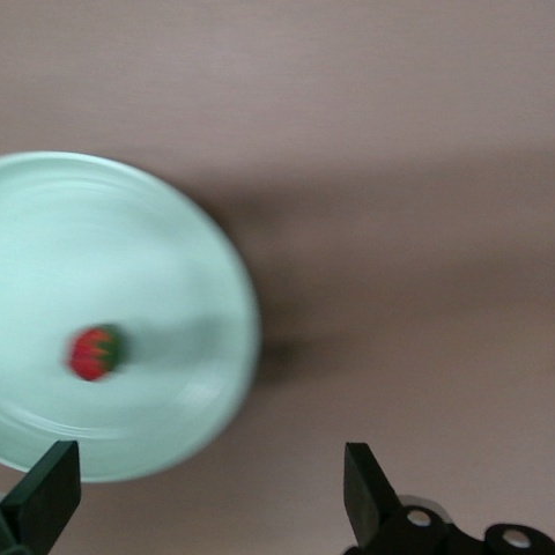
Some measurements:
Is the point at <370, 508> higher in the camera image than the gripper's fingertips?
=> No
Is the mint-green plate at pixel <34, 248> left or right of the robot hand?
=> Left
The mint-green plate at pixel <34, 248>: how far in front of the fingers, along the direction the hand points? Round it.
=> 9 cm
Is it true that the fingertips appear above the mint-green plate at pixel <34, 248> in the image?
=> No
